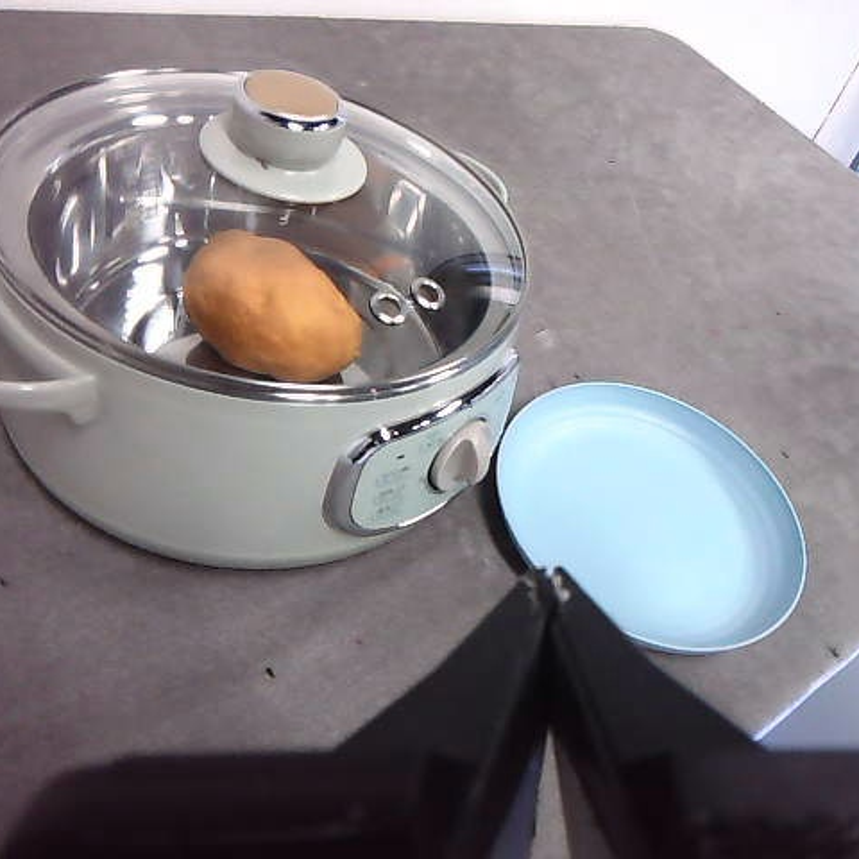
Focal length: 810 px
Q1. Hand placement for shoving the lid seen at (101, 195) toward the gripper: right or left side of it, from the camera's view?
A1. left

Q2. If a laser pointer held at the orange-brown potato put its dot on the lid, in which direction across the image was it shining, left or right?
A2. left

Q3. Which way should the gripper move sideways to back away from the orange-brown potato, left or right, from the camera's view?
A3. right

